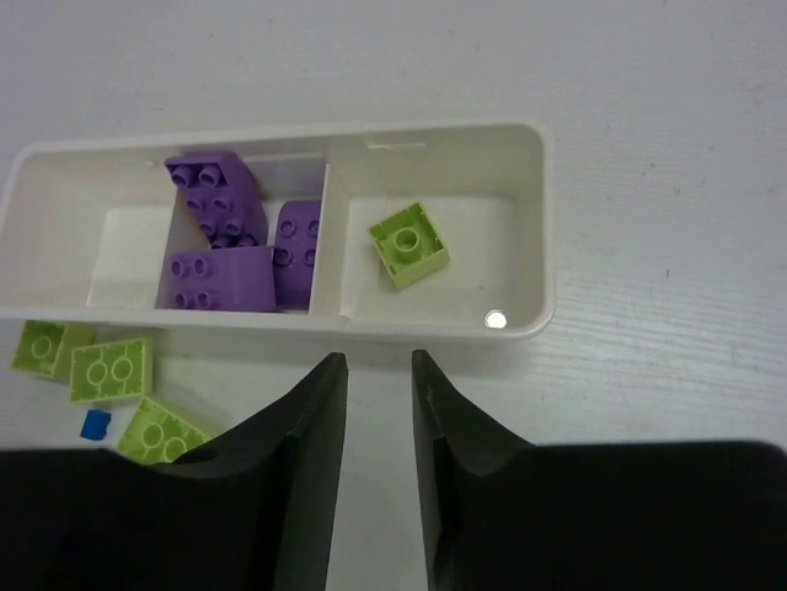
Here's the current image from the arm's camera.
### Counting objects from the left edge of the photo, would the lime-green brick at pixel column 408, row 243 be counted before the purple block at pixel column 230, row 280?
no

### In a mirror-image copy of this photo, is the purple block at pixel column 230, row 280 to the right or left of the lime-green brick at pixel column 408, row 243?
right

